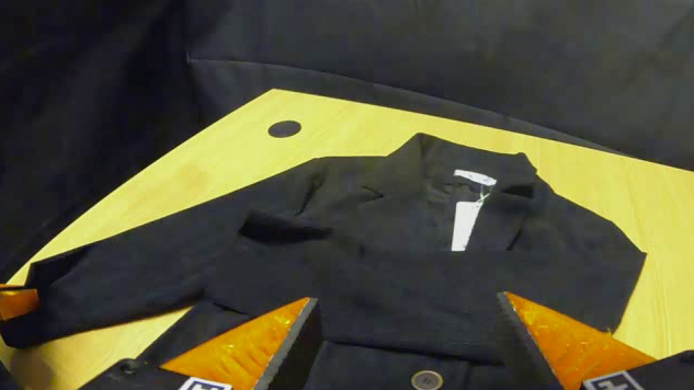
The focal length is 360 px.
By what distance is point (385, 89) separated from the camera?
788 mm

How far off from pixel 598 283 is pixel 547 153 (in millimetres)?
283

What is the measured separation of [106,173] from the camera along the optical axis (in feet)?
2.877

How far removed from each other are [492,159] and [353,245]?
0.245 meters

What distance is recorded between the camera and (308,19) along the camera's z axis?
0.778 metres

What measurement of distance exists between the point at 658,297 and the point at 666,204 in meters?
0.199

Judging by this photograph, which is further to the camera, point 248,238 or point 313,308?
point 248,238

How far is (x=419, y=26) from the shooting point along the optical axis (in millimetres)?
657

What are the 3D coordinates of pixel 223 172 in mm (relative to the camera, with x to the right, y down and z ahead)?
(-181, -36, 504)

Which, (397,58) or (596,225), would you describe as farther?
(397,58)

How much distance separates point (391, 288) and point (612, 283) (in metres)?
0.216

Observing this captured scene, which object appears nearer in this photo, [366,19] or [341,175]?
[341,175]

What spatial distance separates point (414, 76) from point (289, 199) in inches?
18.61

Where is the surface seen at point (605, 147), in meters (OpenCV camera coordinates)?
(0.503, -0.105, 0.572)

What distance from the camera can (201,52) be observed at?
39.92 inches

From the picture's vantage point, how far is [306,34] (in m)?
0.807

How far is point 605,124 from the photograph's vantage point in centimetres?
54.9

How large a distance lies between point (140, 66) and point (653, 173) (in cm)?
122.0

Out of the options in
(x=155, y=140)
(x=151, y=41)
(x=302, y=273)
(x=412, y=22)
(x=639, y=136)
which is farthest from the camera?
(x=155, y=140)

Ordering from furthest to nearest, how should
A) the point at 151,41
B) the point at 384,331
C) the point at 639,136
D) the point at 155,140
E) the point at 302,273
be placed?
the point at 155,140, the point at 151,41, the point at 639,136, the point at 302,273, the point at 384,331

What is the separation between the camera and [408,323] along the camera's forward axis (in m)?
0.270

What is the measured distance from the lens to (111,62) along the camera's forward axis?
747 mm

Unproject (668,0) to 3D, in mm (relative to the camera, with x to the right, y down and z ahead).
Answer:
(529, -381, 339)
